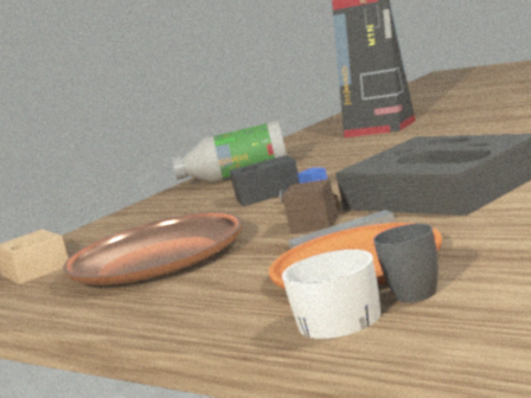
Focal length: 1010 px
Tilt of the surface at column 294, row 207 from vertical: 0 degrees
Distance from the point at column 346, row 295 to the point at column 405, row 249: 5.8 cm
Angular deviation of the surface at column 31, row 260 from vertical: 0 degrees
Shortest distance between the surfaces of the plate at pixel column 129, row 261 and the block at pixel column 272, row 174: 7.6 cm
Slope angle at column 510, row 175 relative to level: 90 degrees
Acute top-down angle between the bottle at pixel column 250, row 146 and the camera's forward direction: 89 degrees
